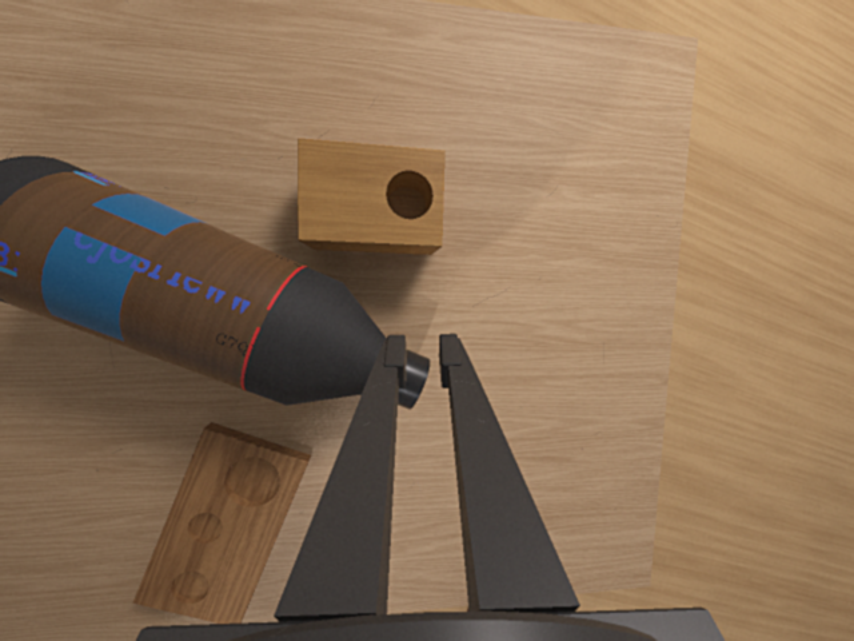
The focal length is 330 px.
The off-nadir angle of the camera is 9°.
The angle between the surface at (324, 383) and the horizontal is 38°.
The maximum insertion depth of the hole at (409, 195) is 2.8 centimetres.
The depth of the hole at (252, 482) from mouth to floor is 0.6 centimetres.
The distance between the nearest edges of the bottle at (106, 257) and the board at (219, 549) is 4.7 centimetres.
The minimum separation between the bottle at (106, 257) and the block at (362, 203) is 1.0 centimetres.
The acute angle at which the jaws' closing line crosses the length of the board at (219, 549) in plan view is 66°.
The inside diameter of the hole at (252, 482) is 3.2 centimetres.
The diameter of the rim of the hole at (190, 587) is 2.1 centimetres.
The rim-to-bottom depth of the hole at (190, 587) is 0.4 centimetres.
